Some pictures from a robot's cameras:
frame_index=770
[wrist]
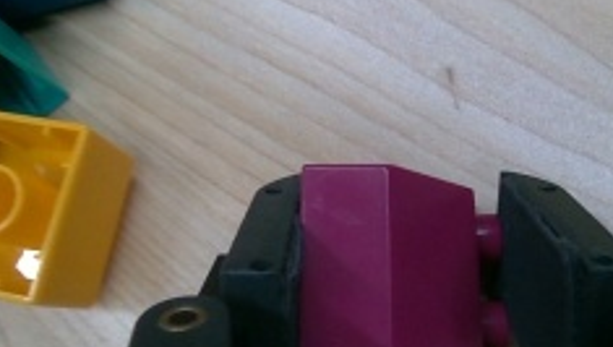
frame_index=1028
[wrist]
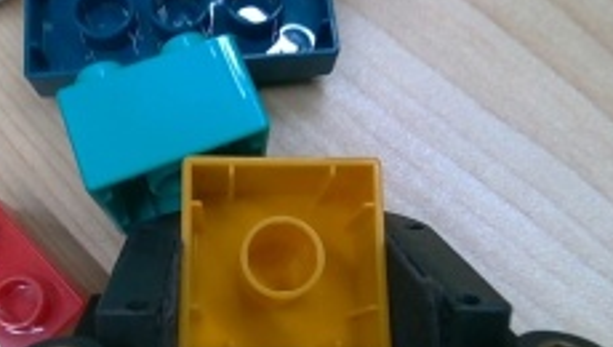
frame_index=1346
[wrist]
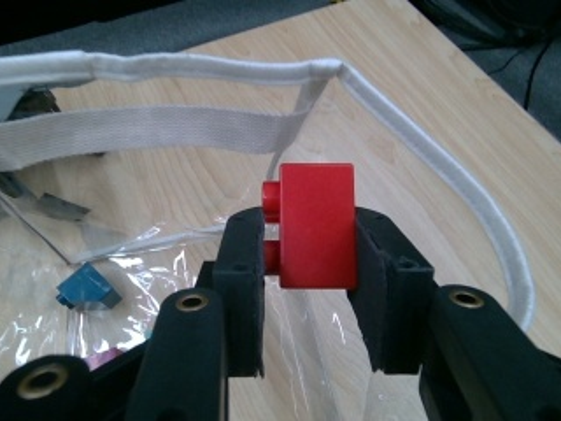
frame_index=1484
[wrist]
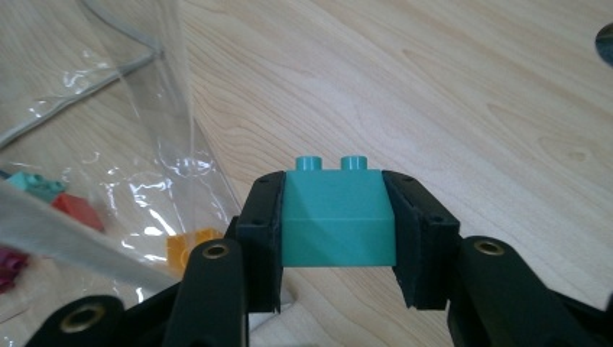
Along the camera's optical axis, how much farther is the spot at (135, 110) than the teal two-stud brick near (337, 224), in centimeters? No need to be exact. 18cm
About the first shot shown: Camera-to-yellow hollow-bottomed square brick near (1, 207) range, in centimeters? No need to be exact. 11cm
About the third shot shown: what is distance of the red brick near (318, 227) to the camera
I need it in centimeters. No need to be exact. 10cm
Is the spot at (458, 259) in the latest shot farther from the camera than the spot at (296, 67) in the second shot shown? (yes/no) No
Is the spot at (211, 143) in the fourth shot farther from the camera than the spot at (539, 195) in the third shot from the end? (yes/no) Yes
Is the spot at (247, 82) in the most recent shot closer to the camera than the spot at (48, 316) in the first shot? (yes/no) No
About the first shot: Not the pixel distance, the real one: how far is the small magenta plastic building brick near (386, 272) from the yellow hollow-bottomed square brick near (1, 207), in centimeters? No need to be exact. 7cm
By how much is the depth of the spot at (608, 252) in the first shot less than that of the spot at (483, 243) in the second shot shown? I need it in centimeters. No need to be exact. 6cm
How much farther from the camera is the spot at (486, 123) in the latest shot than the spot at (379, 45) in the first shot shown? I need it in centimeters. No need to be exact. 9cm
